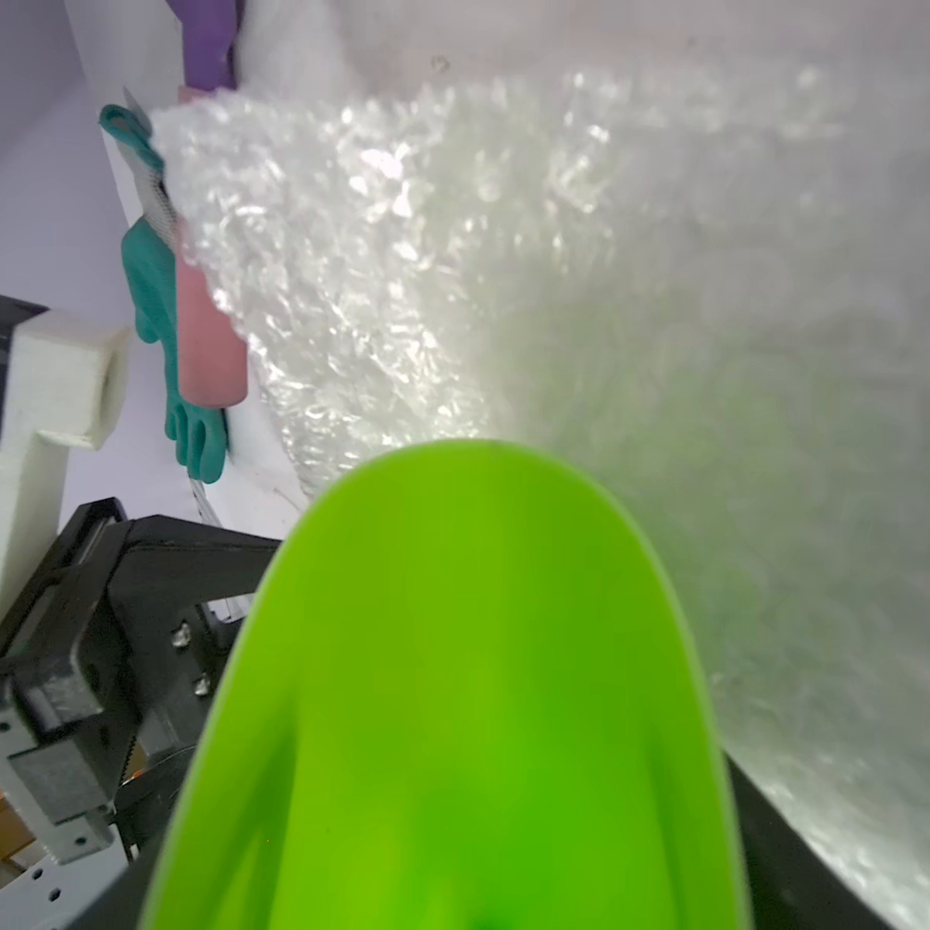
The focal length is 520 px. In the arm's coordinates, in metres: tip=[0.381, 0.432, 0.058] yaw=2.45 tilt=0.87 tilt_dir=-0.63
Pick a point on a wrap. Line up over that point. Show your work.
Wrap: pixel (418, 242)
Spot straight below the gripper: (603, 640)
Offset right in the picture ≈ -0.043 m
Offset up in the picture ≈ 0.076 m
Picture right, in the arm's axes = (cos(yaw), sin(yaw)) = (cos(2.45), sin(2.45)) = (-0.770, 0.638)
Picture up, in the arm's axes = (-sin(yaw), cos(yaw)) = (-0.638, -0.770)
Move = offset right * picture right + offset up * picture up = -0.043 * (-0.770, 0.638) + 0.076 * (-0.638, -0.770) = (-0.015, -0.086) m
New position = tip + move = (0.381, 0.432) + (-0.015, -0.086) = (0.366, 0.346) m
Distance to move = sqrt((-0.015)^2 + (-0.086)^2) = 0.087 m
Already lined up (within 0.02 m)? 0.087 >= 0.02, so no
